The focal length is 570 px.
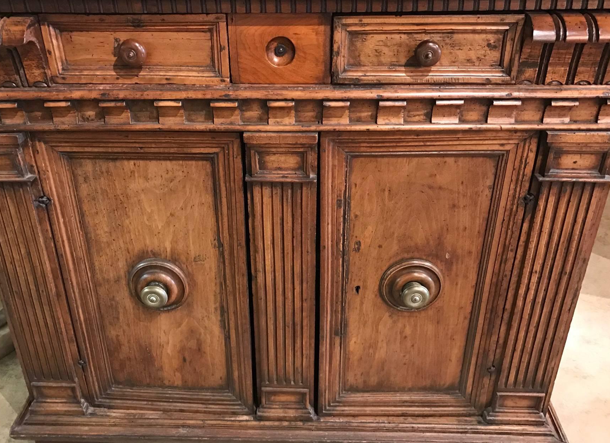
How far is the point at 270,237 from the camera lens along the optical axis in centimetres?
116

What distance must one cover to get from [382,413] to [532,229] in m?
0.55

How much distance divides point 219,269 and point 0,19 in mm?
612

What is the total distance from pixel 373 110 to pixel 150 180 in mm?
450

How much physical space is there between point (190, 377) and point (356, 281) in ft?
1.54

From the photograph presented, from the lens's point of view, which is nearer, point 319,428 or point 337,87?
point 337,87

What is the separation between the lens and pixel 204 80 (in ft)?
3.32

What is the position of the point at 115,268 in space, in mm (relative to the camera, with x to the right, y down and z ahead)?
(-407, 100, 1219)

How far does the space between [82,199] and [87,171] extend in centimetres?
6

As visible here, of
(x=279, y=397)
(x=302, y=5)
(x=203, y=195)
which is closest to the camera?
(x=302, y=5)

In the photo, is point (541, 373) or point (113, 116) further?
point (541, 373)

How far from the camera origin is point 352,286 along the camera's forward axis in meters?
1.22

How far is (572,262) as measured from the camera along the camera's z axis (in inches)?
46.1

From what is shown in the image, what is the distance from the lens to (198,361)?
1.33 metres

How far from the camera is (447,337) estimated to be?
129cm

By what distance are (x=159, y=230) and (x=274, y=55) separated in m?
0.43

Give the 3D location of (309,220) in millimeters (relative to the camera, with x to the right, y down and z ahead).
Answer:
(10, -2, 1137)

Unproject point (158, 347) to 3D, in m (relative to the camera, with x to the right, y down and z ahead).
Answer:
(-0.34, 0.29, 1.32)

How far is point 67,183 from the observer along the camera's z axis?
1121 millimetres

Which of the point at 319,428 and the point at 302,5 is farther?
the point at 319,428

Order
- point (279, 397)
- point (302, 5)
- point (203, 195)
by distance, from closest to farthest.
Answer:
1. point (302, 5)
2. point (203, 195)
3. point (279, 397)

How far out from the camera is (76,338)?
129 cm

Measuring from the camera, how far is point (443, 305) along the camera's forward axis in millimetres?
1249
